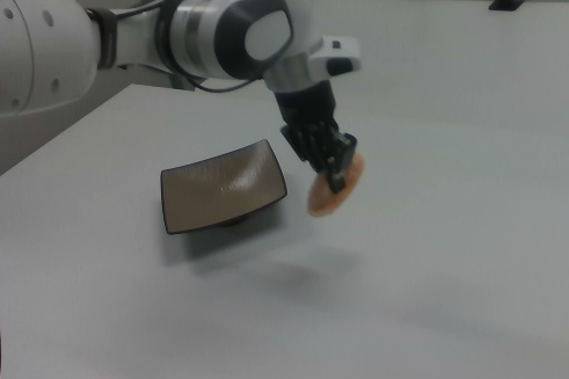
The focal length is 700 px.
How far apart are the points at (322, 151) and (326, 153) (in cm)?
1.4
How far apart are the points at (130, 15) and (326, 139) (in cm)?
28.9
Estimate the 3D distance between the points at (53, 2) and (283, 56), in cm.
30.8
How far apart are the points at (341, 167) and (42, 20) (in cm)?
45.2
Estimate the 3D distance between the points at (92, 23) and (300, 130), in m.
0.368
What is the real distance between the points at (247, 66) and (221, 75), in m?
0.033
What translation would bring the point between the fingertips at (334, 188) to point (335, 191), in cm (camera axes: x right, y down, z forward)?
0.2, 0.4, -1.9
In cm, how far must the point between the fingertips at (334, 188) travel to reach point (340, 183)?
2.9
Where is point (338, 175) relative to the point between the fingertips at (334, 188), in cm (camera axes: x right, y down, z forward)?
0.7, -1.9, -2.7
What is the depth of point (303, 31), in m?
0.847
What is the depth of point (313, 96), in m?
0.889
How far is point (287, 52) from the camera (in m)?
0.846
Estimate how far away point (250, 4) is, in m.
0.769
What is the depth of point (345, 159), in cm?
93.2
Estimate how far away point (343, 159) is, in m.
0.925
